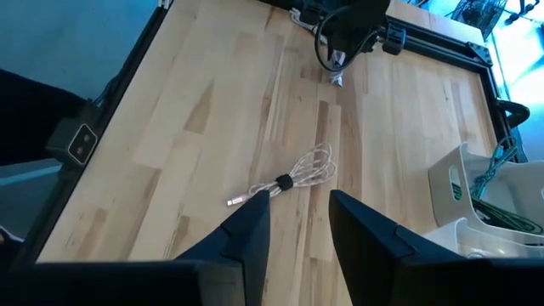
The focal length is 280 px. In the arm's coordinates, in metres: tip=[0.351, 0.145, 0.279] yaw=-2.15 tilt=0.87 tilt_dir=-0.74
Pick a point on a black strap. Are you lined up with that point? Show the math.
Black strap: pixel (284, 179)
Spot straight below the gripper: (243, 270)
Error right in the picture ≈ 0.050 m
Error up in the picture ≈ 0.126 m
Picture right, in the arm's axes = (cos(yaw), sin(yaw)) = (cos(-2.15), sin(-2.15)) = (-0.547, -0.837)
Picture up, in the arm's axes = (-sin(yaw), cos(yaw)) = (0.837, -0.547)
Move = error right × picture right + error up × picture up = 0.050 × (-0.547, -0.837) + 0.126 × (0.837, -0.547) = (0.078, -0.111) m
Goal = tip + move = (0.351, 0.145) + (0.078, -0.111) = (0.429, 0.034) m
Length of the move = √(0.078² + (-0.111)²) = 0.136 m
Lined up (within 0.02 m)? 0.136 ≥ 0.02, so no
